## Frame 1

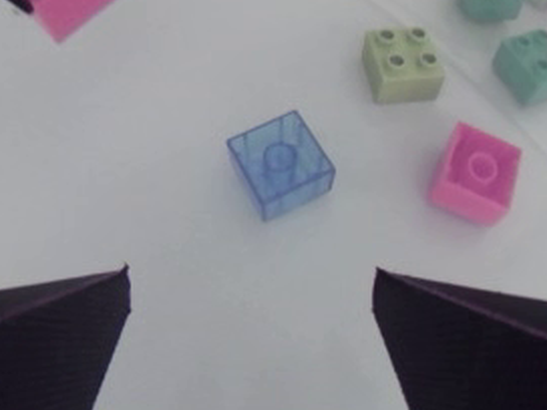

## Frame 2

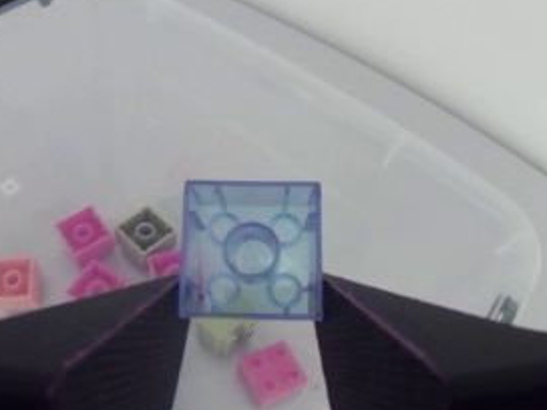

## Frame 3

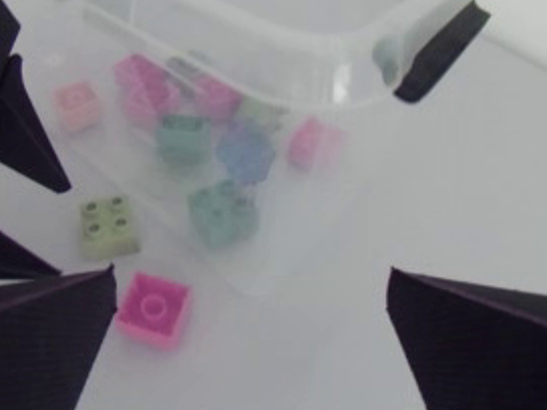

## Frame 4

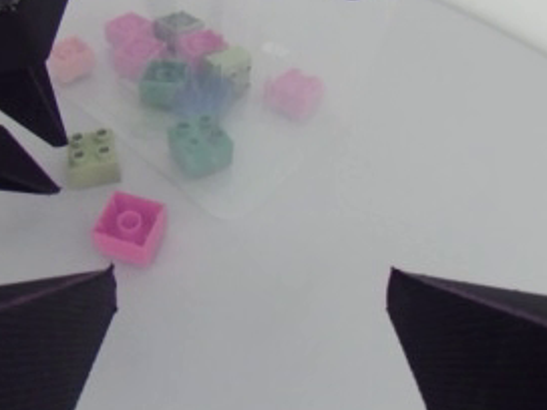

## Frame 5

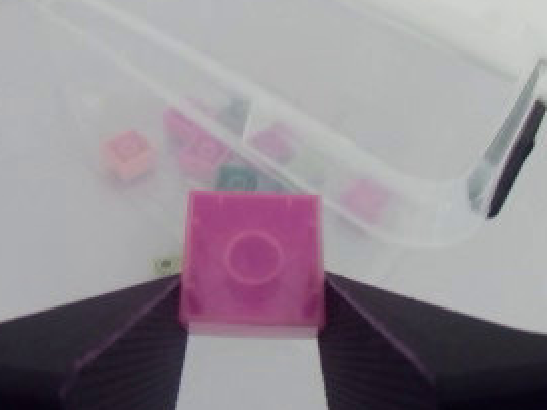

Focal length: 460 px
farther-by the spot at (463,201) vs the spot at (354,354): 5 centimeters.
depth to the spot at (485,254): 33 centimeters.
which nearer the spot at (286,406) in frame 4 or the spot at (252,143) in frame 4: The spot at (286,406) in frame 4.
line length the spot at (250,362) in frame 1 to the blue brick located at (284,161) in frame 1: 8 centimeters.
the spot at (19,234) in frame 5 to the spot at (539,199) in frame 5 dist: 44 centimeters.
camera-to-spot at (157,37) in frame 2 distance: 22 centimeters.
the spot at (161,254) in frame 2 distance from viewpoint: 30 centimeters.
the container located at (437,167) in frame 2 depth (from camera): 17 centimeters.
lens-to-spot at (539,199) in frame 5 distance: 38 centimeters.
